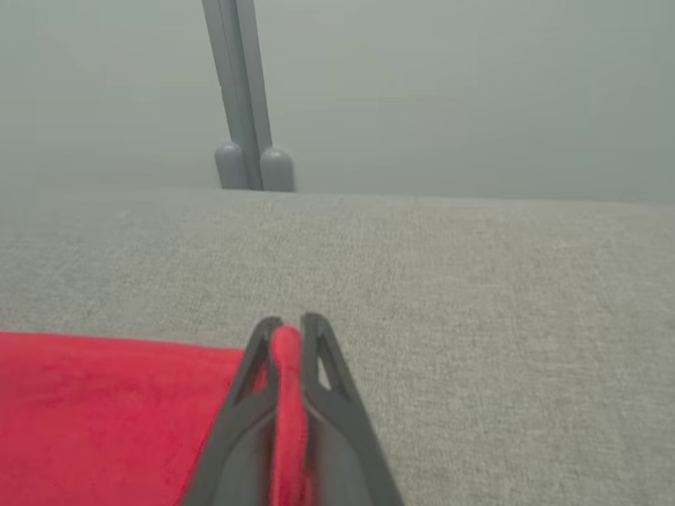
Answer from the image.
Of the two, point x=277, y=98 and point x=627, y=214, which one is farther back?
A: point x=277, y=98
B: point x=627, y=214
A
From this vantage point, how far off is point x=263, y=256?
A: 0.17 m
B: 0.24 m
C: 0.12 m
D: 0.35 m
B
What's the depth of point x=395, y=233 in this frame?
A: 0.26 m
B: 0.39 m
A
